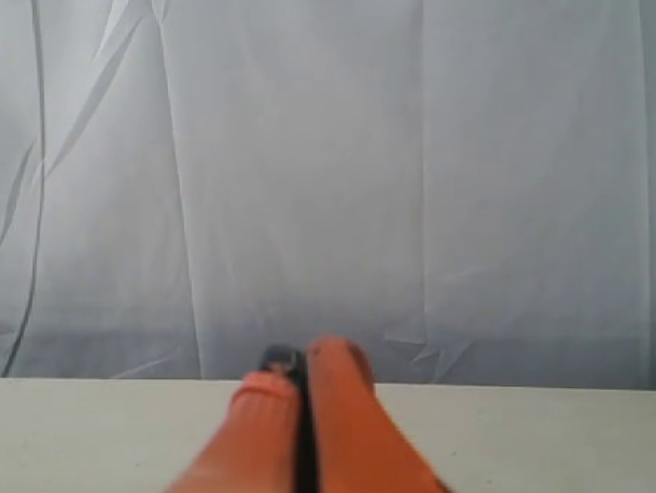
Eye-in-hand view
> Measure the point at column 347, row 15 to the point at column 288, row 171, straight line. (Unit: inches)
around 6.3 inches
> How far into the scene is the point at column 179, row 11, counting from the camera (inches)?
around 25.7 inches
> Could you estimate how far the point at column 245, row 315 is from the camera (inches)?
around 30.9 inches
> Distance, the point at column 179, row 11 to the point at column 419, row 194 (inches)?
around 11.2 inches
> what depth is the point at column 419, row 194 at
(Unit: inches)
around 27.9 inches
> How far is the point at column 358, row 62 from the point at column 245, row 315 (inches)?
around 11.7 inches
